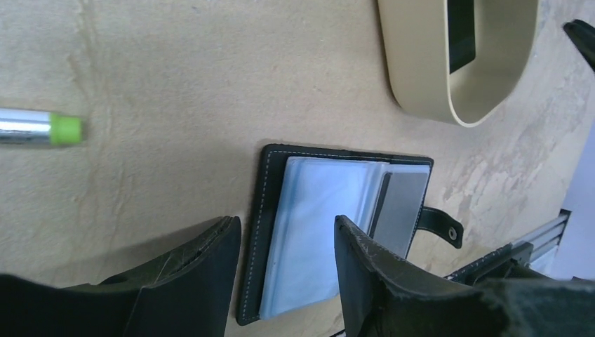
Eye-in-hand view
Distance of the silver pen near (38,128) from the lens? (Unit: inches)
Approx. 3.6 inches.
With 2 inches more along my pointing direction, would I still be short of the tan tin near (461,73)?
Yes.
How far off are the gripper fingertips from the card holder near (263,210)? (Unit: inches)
Approx. 0.6 inches.
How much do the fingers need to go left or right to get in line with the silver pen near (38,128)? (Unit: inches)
Left by 2.9 inches.
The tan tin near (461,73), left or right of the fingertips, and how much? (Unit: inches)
Right by 5.1 inches.
